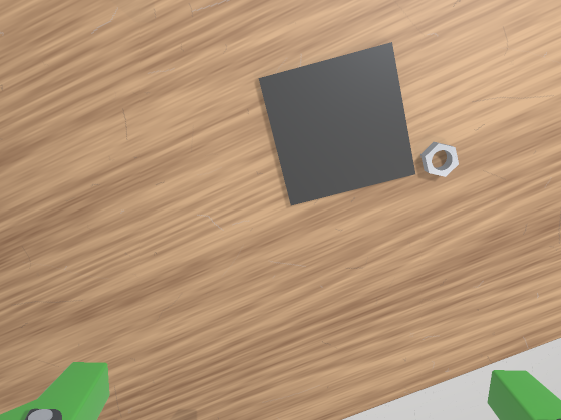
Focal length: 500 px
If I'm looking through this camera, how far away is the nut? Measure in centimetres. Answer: 32.0 cm
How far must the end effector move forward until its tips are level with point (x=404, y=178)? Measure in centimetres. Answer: 21.1 cm
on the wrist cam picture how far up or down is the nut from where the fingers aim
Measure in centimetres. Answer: 3.0 cm up
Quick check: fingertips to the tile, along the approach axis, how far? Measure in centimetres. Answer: 20.4 cm
